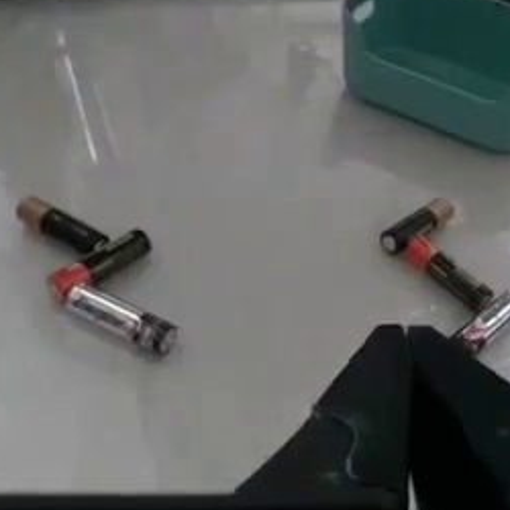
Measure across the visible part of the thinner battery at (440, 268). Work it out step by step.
Real size ≈ 5.0 cm
Edge pixels: (408, 243), (485, 303)
Apparent size = √((485 - 408)² + (303 - 243)²) = 98 px
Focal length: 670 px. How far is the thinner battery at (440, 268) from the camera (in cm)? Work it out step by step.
Distance = focal length × real size / apparent size = 670 × 5.0 / 98 = 34.2 cm
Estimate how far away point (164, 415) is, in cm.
26.4
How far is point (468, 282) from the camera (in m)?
0.33
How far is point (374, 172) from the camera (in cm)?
40.3
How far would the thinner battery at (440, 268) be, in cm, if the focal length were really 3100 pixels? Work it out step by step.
Distance = focal length × real size / apparent size = 3100 × 5.0 / 98 = 158.2 cm
